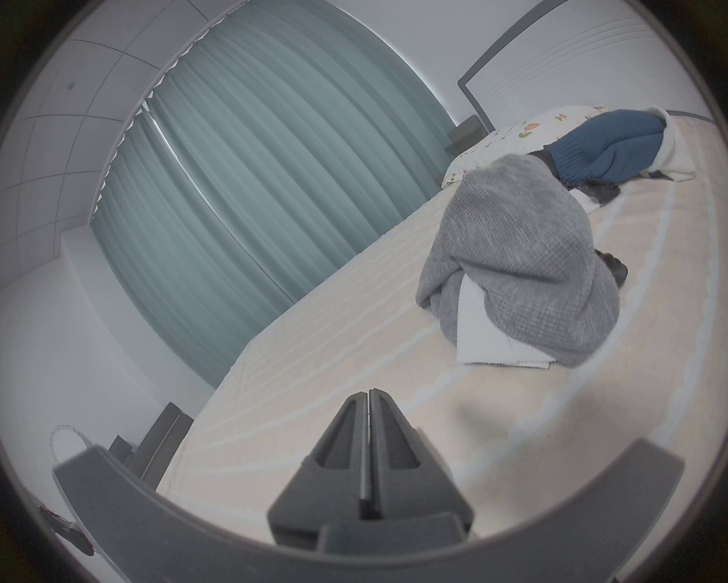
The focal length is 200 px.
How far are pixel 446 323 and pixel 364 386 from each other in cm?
12.4

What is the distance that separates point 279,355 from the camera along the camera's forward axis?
0.544 metres

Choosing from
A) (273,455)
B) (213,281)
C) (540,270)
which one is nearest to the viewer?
(540,270)

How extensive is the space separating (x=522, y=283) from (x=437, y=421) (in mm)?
127

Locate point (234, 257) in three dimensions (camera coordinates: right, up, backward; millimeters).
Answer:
(-954, 252, -1282)

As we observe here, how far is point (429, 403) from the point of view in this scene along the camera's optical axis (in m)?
0.158

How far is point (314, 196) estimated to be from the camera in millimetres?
1161

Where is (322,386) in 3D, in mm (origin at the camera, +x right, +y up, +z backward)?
(-64, -149, -284)

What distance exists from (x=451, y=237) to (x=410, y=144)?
134.4cm

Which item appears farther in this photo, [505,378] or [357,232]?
[357,232]

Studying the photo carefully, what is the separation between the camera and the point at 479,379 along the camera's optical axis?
144 mm

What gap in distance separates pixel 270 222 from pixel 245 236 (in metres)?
0.218

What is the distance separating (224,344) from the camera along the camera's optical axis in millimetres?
1600

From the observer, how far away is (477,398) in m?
0.132

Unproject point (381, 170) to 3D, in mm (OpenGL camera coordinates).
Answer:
(118, 773, -1136)

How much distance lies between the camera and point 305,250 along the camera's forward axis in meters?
1.287

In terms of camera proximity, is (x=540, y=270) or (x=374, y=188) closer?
(x=540, y=270)

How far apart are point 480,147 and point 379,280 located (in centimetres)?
72.1

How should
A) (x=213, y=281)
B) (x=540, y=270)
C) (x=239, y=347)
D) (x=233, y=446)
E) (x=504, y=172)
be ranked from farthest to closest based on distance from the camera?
(x=239, y=347) → (x=213, y=281) → (x=233, y=446) → (x=504, y=172) → (x=540, y=270)

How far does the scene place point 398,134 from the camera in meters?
1.073

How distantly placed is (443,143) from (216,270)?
76.54 inches

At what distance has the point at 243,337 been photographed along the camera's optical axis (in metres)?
1.555

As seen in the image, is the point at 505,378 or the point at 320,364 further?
the point at 320,364
